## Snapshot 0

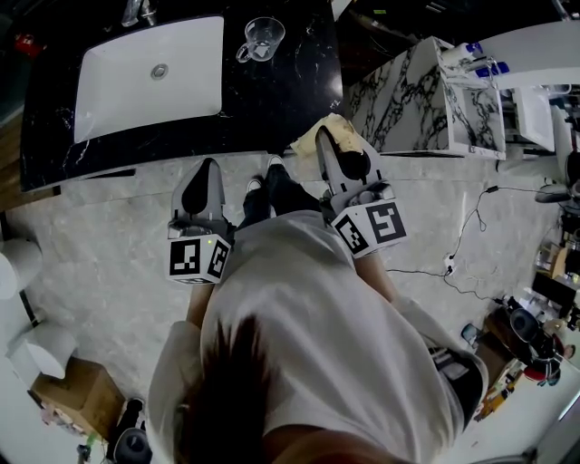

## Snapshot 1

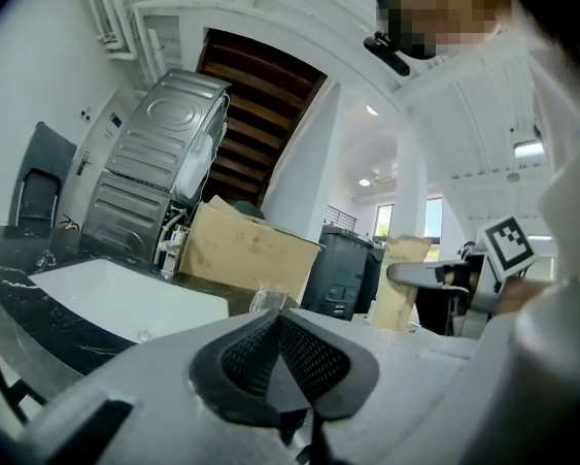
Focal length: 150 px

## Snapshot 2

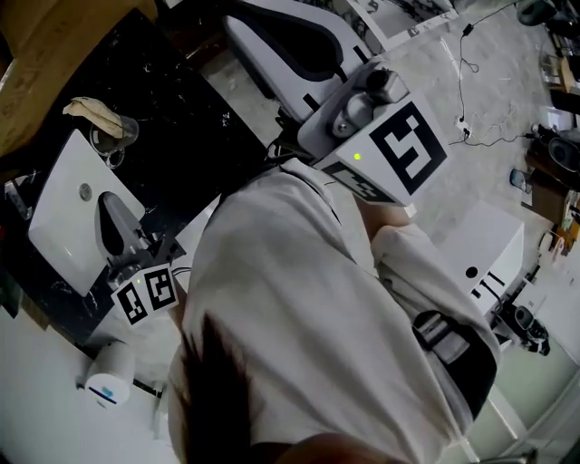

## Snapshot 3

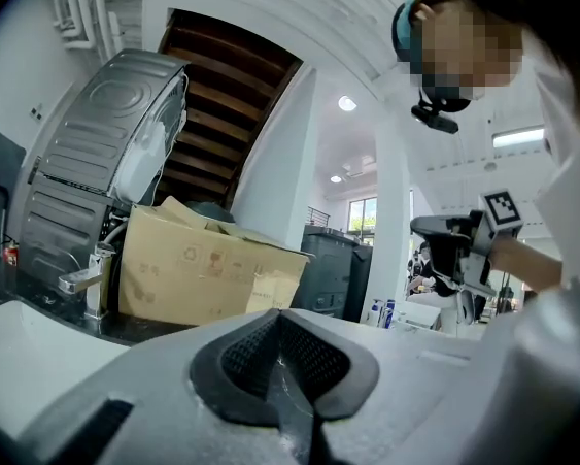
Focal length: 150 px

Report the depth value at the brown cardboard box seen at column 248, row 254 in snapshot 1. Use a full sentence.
Relative to the camera, the brown cardboard box seen at column 248, row 254 in snapshot 1 sits at a depth of 586 millimeters.
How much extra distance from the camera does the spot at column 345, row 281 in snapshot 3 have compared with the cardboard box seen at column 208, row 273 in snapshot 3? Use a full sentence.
The spot at column 345, row 281 in snapshot 3 sits deeper in the scene than the cardboard box seen at column 208, row 273 in snapshot 3, by 790 millimeters.
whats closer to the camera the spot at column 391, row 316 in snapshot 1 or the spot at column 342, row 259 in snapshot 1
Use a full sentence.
In the comparison between the spot at column 391, row 316 in snapshot 1 and the spot at column 342, row 259 in snapshot 1, the closer to the camera is the spot at column 391, row 316 in snapshot 1.
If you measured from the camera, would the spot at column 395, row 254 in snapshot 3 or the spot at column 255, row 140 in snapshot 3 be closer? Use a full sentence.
Of the spot at column 395, row 254 in snapshot 3 and the spot at column 255, row 140 in snapshot 3, nearest the camera position is the spot at column 395, row 254 in snapshot 3.
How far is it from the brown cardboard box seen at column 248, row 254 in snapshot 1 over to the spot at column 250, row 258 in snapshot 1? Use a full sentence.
The brown cardboard box seen at column 248, row 254 in snapshot 1 and the spot at column 250, row 258 in snapshot 1 sit about 13 millimeters from each other.
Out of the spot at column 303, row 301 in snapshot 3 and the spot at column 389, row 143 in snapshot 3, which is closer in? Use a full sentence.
From the camera's viewpoint, the closer of the spot at column 303, row 301 in snapshot 3 and the spot at column 389, row 143 in snapshot 3 is the spot at column 303, row 301 in snapshot 3.
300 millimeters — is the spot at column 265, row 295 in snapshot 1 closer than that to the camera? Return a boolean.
false
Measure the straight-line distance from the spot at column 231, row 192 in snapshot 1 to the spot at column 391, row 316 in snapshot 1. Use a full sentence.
The distance separating the spot at column 231, row 192 in snapshot 1 and the spot at column 391, row 316 in snapshot 1 is roughly 2709 millimeters.
